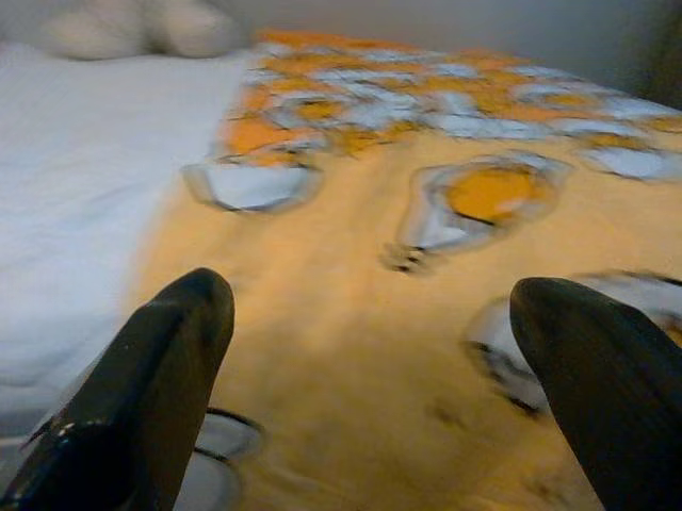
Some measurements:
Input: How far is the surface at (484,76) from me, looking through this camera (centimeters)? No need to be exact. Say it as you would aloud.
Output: Ninety-eight centimetres
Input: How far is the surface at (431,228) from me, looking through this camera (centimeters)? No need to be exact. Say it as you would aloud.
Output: Forty-one centimetres
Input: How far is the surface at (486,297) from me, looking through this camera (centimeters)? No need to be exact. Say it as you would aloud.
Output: Thirty-five centimetres
